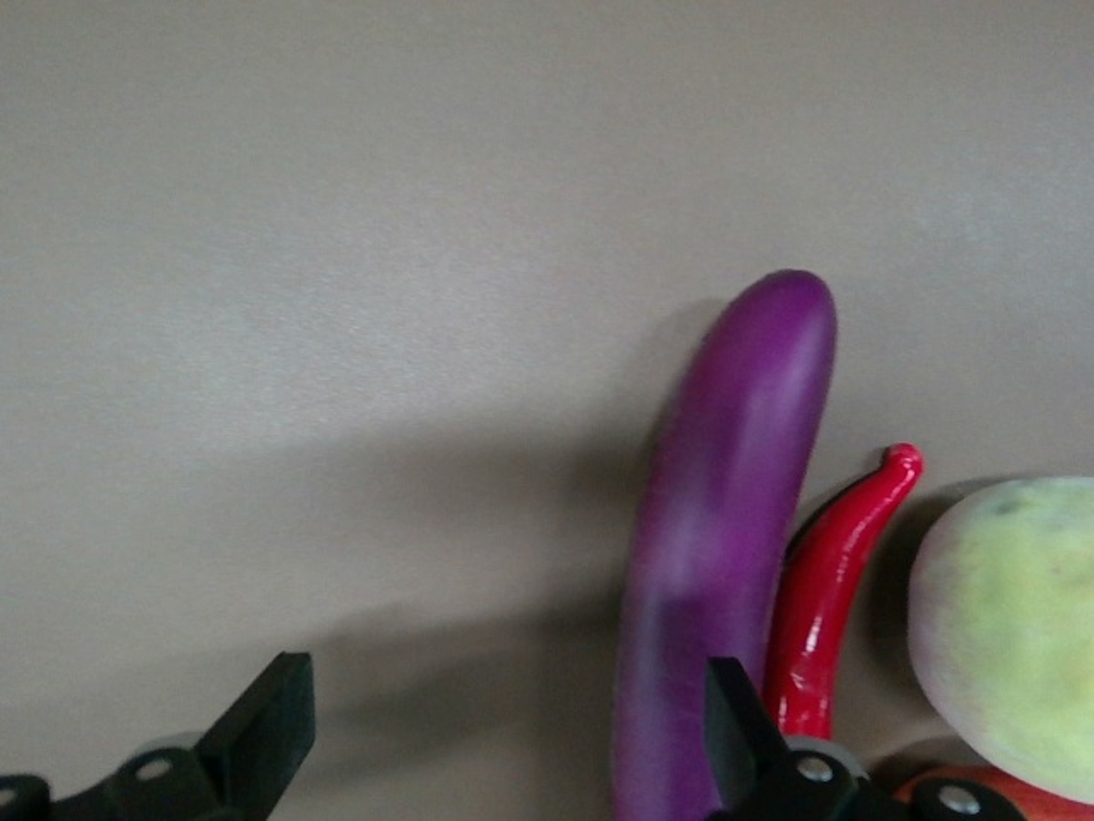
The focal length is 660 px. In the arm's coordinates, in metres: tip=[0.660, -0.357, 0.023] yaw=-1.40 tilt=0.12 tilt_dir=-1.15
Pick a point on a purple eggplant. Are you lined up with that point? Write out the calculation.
Purple eggplant: at (735, 445)
Where the gripper would land: (505, 624)
Error right in the image ~ 0.055 m
Error up in the image ~ 0.054 m
Image right, in the arm's axes = (cos(yaw), sin(yaw)) = (cos(-1.40), sin(-1.40)) = (0.170, -0.985)
Image up, in the arm's axes = (-sin(yaw), cos(yaw)) = (0.985, 0.170)
Move = error right * image right + error up * image up = 0.055 * (0.170, -0.985) + 0.054 * (0.985, 0.170) = (0.063, -0.045) m
Goal = tip + move = (0.660, -0.357) + (0.063, -0.045) = (0.723, -0.402) m
Distance to move = sqrt(0.063**2 + (-0.045)**2) = 0.077 m
Lined up (within 0.02 m)? 0.077 >= 0.02, so no
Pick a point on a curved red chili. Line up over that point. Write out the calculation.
Curved red chili: at (826, 565)
Where the gripper would land: (505, 624)
Error right in the image ~ 0.090 m
Error up in the image ~ 0.017 m
Image right, in the arm's axes = (cos(yaw), sin(yaw)) = (cos(-1.40), sin(-1.40)) = (0.170, -0.985)
Image up, in the arm's axes = (-sin(yaw), cos(yaw)) = (0.985, 0.170)
Move = error right * image right + error up * image up = 0.090 * (0.170, -0.985) + 0.017 * (0.985, 0.170) = (0.032, -0.086) m
Goal = tip + move = (0.660, -0.357) + (0.032, -0.086) = (0.692, -0.443) m
Distance to move = sqrt(0.032**2 + (-0.086)**2) = 0.092 m
Lined up already (within 0.02 m)? 0.092 >= 0.02, so no
